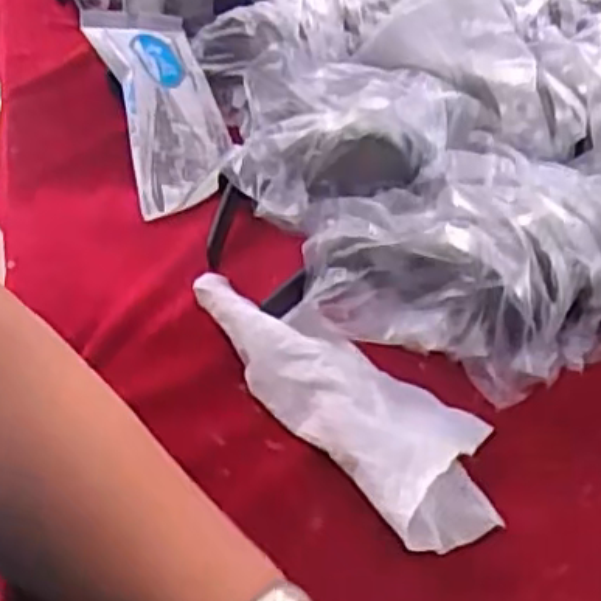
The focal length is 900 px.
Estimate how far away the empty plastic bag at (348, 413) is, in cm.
44.5
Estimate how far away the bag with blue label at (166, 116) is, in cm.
60.2
